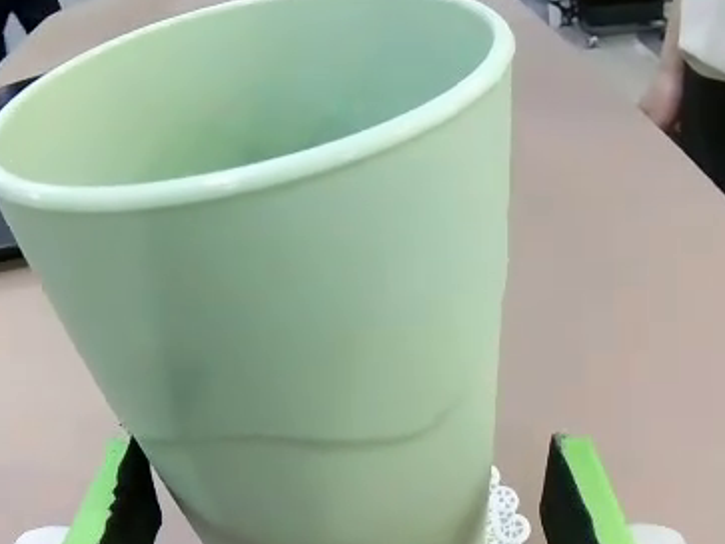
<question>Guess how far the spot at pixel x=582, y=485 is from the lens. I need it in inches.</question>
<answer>4.5 inches.</answer>
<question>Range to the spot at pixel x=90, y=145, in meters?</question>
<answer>0.112 meters.</answer>
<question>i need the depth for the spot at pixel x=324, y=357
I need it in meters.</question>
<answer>0.088 meters.</answer>
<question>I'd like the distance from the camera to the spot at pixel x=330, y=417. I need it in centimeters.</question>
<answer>9.5 centimeters.</answer>
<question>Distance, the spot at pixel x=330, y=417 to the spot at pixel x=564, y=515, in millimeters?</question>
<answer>51 millimeters.</answer>
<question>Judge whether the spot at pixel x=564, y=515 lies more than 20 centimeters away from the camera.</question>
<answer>No.</answer>
